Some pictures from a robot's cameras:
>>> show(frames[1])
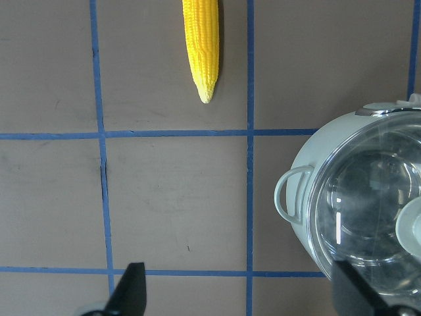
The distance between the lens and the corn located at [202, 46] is 43.0 centimetres.
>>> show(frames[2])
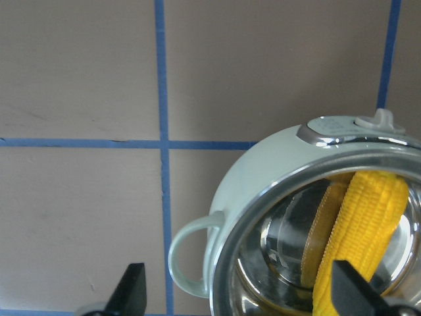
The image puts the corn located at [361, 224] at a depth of 26.4 centimetres.
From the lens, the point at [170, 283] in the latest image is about 39.2 centimetres away.
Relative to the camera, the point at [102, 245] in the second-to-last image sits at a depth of 52.1 centimetres.
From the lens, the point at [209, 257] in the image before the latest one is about 51.4 centimetres away.
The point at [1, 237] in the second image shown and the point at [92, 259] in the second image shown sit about 11.7 centimetres from each other.
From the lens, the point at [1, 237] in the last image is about 38.0 centimetres away.
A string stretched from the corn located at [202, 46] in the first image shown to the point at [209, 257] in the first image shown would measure 33.7 centimetres.
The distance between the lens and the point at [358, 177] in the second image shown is 26.9 centimetres.
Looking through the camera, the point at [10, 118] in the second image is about 34.1 centimetres away.
